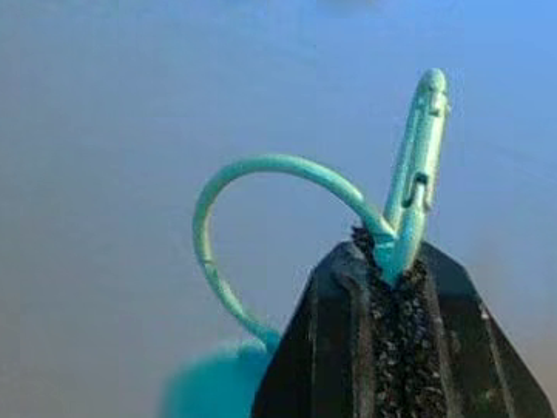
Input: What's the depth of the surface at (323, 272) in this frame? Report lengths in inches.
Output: Estimated at 3.4 inches.
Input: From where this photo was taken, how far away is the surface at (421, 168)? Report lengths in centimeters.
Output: Its depth is about 9.2 centimeters.
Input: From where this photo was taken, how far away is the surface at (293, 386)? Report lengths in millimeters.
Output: 73 millimeters from the camera.
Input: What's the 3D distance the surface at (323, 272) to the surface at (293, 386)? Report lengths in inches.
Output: I'd say 0.7 inches.
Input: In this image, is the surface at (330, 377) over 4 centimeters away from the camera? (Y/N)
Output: Y
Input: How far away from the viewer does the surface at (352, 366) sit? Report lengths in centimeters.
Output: Depth: 7.3 centimeters.
